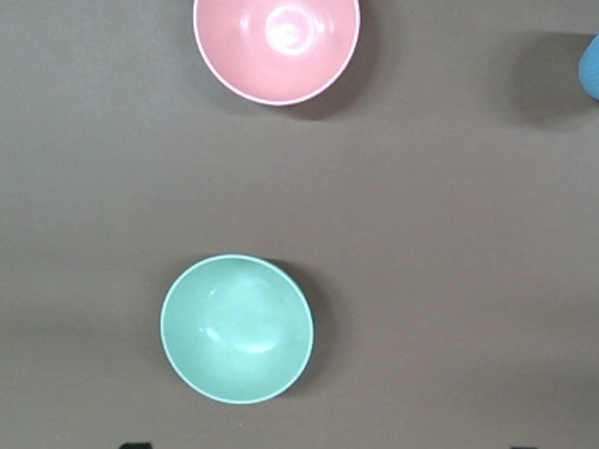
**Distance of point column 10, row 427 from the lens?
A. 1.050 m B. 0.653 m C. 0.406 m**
B

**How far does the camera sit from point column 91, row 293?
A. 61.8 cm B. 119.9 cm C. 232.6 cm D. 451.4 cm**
A

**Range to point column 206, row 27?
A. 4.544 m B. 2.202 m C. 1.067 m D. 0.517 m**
D

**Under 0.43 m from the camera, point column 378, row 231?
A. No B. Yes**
A

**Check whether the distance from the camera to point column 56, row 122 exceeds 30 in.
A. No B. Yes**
A

